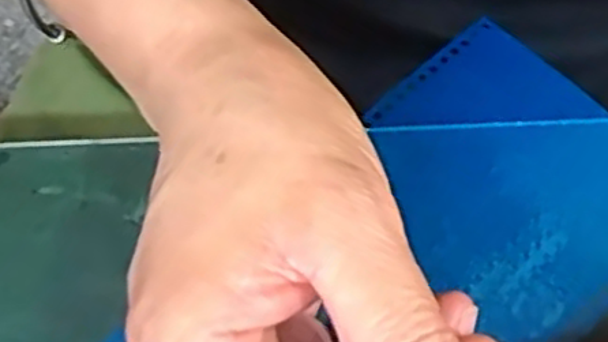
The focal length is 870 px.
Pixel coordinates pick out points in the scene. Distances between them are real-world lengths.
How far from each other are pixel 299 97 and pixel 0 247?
112mm

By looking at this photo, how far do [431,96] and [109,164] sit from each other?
0.10 m

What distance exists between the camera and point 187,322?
17.4cm

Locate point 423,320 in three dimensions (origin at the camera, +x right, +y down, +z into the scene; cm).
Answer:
(2.4, 2.9, 17.1)

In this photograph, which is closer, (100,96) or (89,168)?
(89,168)

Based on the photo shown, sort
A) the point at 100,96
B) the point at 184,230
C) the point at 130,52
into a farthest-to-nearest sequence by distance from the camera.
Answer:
the point at 100,96 > the point at 130,52 > the point at 184,230

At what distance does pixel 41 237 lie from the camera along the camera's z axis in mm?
258

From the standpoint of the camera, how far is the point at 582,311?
0.24 meters

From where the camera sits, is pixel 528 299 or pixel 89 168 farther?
pixel 89 168

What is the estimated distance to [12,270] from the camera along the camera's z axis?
0.26 m

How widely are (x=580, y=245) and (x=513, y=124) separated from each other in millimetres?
41

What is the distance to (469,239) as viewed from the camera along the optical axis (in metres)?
0.25

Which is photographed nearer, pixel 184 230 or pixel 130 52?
pixel 184 230

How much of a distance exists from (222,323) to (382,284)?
0.03 m

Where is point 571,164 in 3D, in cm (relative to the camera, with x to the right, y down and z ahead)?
(7.9, -0.2, 25.2)

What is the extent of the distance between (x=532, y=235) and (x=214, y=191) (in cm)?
10.4

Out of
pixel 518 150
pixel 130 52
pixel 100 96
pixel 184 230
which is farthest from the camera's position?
pixel 100 96

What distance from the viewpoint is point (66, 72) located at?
0.48 metres

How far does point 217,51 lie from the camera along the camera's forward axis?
210 millimetres

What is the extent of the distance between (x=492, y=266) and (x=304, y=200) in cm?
8.5

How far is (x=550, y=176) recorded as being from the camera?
25.2cm

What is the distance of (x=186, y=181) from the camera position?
191mm

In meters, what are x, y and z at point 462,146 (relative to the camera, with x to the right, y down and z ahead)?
(0.048, -0.007, 0.257)
